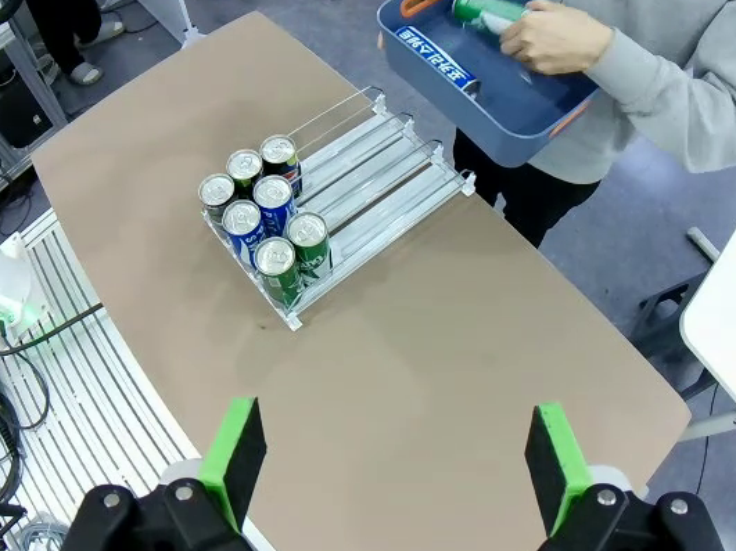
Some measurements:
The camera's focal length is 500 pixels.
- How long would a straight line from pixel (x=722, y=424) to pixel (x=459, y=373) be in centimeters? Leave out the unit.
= 69.3
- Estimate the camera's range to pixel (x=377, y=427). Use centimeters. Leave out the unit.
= 66.6
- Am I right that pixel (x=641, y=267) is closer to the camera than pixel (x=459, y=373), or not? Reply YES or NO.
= NO.
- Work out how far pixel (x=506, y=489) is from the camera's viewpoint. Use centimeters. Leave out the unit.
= 63.1
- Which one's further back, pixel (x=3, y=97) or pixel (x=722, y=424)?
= pixel (x=3, y=97)
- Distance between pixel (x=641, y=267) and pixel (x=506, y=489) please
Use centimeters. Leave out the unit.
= 146.9
